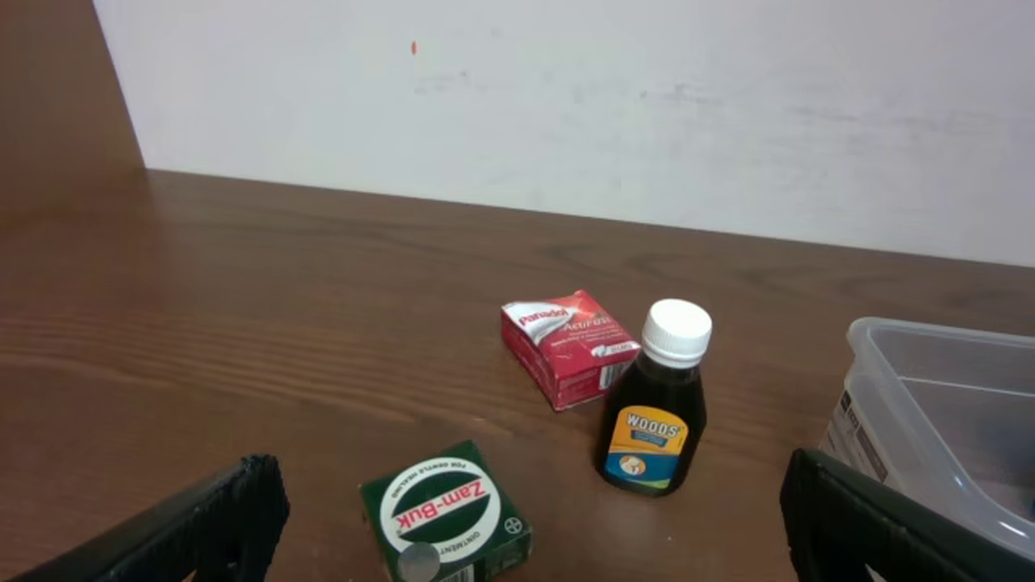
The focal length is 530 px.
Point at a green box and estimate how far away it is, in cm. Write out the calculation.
Location: (447, 522)
Opposite edges: (383, 550), (506, 497)
Apparent size = sqrt((506 - 383)^2 + (550 - 497)^2) = 134 px
Physical size ≈ 6.0 cm
Depth = focal length * physical size / apparent size = 530 * 6.0 / 134 = 23.7 cm
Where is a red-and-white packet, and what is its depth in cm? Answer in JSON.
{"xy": [570, 341], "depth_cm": 34.8}
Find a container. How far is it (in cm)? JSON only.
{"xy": [946, 468], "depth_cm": 19.1}
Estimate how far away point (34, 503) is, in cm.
26.2
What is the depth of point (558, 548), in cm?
26.0
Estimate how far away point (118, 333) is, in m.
0.379
